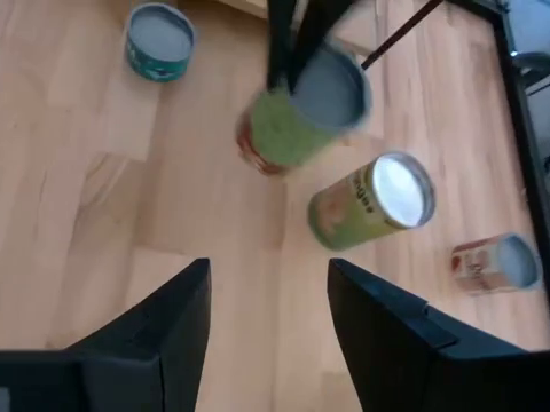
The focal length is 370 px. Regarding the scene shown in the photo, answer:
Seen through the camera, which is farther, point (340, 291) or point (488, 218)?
point (488, 218)

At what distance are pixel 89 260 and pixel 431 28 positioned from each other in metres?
0.595

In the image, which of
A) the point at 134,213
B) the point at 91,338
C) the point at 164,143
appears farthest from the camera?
the point at 164,143

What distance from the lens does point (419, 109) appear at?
0.523 metres

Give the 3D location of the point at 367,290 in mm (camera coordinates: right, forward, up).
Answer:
(20, 85, -19)

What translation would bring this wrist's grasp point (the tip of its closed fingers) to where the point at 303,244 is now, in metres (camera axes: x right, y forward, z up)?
(0.027, 0.263, -0.019)

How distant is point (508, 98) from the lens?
2.076ft

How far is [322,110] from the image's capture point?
226 millimetres

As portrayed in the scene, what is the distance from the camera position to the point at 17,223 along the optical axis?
0.262 meters

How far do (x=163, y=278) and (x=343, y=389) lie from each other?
0.194m

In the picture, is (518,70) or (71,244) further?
(518,70)

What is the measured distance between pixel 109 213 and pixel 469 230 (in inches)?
16.85

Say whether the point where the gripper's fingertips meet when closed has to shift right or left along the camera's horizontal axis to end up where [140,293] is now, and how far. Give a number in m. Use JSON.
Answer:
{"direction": "left", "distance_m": 0.108}

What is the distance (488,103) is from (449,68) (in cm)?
8.4

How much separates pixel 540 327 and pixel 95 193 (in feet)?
1.789

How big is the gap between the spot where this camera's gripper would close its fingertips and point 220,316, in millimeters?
221

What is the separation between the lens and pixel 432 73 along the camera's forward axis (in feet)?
1.847

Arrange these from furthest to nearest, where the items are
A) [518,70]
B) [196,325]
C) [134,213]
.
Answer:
[518,70], [134,213], [196,325]

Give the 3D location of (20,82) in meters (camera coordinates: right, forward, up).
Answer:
(-0.215, 0.293, 0.104)

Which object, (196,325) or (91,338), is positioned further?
(196,325)

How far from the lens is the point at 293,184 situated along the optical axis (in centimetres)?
39.0

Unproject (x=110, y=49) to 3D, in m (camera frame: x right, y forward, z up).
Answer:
(-0.157, 0.341, 0.150)

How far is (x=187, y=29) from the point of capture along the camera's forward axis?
352 millimetres

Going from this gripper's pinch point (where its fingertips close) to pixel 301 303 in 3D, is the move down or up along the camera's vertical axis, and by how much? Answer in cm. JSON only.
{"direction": "down", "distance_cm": 7.3}

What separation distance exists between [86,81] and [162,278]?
0.190 meters

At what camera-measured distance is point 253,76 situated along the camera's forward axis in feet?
1.346

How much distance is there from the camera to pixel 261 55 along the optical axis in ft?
1.394
